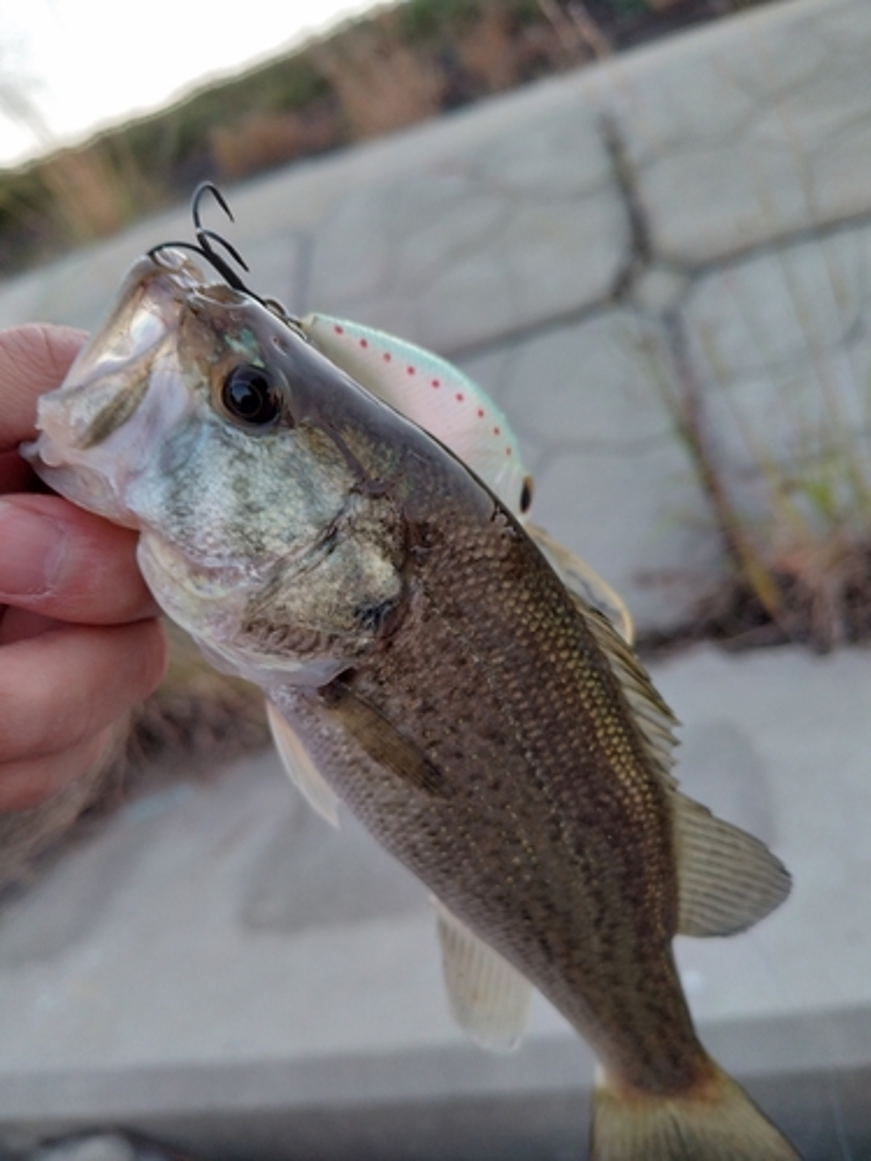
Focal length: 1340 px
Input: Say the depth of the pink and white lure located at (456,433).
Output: 21.1 cm
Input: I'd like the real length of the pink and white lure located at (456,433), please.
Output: 7.0 cm
